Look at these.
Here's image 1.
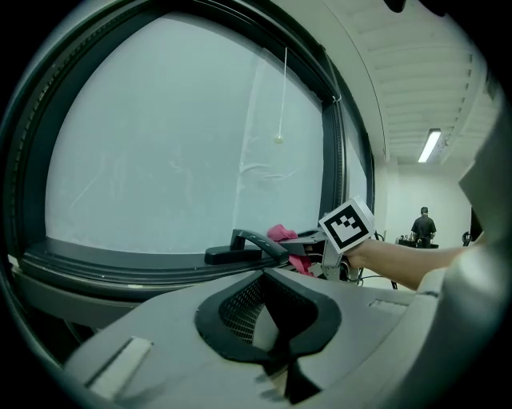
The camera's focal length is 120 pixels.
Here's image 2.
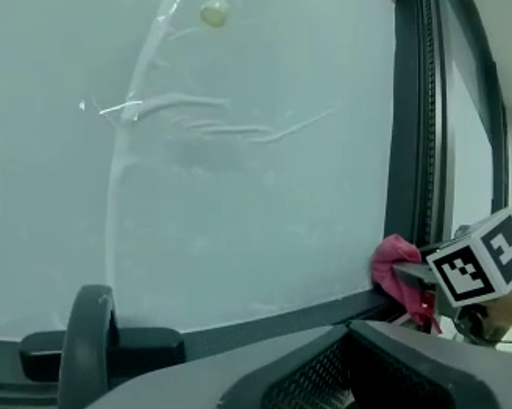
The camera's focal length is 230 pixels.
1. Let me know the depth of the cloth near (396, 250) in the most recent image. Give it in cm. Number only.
29.6
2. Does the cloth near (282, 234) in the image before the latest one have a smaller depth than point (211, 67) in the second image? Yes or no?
No
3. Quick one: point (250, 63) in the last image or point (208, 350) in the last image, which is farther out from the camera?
point (250, 63) in the last image
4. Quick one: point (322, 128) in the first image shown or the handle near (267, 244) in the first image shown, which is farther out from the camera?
point (322, 128) in the first image shown
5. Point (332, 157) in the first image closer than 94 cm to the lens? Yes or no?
Yes
